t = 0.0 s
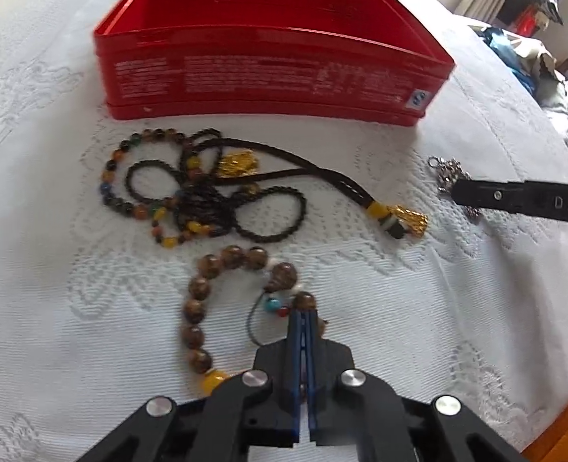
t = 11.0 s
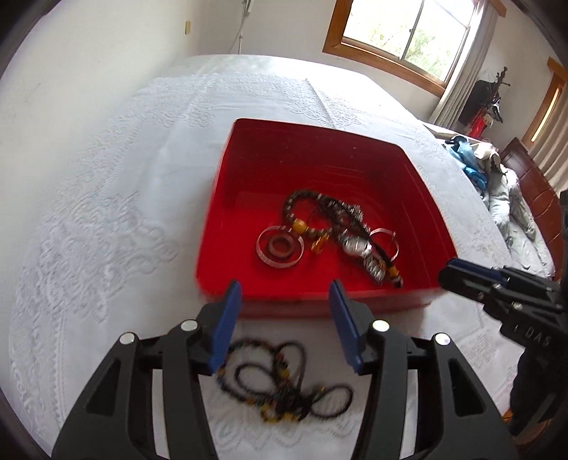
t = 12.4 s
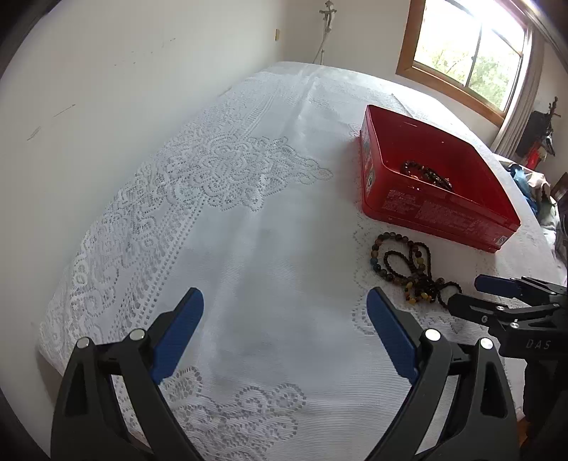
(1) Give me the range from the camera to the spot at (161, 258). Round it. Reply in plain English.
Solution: 20 centimeters, roughly.
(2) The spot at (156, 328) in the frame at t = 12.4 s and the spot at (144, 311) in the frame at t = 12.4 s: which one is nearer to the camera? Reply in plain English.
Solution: The spot at (156, 328) in the frame at t = 12.4 s is closest.
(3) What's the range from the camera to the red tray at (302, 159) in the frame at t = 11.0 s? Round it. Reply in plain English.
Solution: About 31 centimeters.
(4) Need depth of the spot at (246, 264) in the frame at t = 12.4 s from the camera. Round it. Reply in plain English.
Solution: Estimated at 20 centimeters.
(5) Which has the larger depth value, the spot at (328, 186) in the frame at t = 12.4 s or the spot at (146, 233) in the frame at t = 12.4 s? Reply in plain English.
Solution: The spot at (328, 186) in the frame at t = 12.4 s is the more distant one.
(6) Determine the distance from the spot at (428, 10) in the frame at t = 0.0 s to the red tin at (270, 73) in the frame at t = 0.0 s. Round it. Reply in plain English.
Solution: 56 centimeters or so.
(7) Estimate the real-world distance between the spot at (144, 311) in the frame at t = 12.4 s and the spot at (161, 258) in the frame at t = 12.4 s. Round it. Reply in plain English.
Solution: Estimated: 6 centimeters.
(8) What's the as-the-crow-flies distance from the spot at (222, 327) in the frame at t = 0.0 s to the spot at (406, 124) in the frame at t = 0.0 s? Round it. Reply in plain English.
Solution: It's about 21 centimeters.
